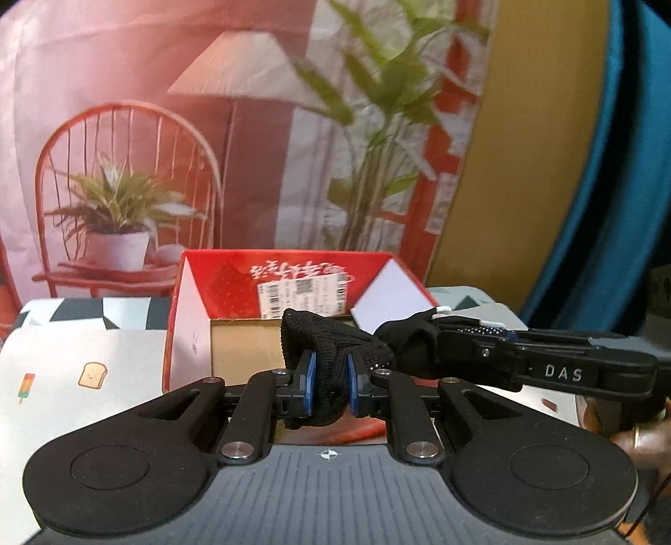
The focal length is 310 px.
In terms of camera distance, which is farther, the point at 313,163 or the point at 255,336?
the point at 313,163

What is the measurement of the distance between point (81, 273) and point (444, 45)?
2.713 feet

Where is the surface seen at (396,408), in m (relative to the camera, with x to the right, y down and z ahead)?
(0.018, 0.034, 0.076)

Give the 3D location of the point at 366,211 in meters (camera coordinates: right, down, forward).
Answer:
(0.070, -0.132, 0.596)

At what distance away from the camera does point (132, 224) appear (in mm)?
468

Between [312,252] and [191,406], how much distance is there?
0.339 metres

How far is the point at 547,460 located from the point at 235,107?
520mm

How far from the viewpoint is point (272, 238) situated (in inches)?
22.63

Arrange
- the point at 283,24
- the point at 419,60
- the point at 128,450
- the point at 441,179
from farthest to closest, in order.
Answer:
the point at 441,179
the point at 419,60
the point at 283,24
the point at 128,450

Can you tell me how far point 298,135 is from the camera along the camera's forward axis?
47.5 cm

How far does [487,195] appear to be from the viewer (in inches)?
24.26

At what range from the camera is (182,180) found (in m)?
0.459

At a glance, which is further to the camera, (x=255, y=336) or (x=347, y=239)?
(x=347, y=239)

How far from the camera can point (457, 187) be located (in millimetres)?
616

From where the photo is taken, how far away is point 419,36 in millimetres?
404

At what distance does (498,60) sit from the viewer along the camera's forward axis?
0.447 m

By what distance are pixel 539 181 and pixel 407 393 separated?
0.732 metres

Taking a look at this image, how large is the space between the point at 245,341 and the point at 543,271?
66.4cm

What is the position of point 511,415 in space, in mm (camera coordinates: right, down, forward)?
(50, 38, 69)

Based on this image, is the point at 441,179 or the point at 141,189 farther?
the point at 441,179

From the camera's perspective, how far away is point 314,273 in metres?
0.419

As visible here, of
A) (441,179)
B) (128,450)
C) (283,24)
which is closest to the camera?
(128,450)

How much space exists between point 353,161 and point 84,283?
0.590m
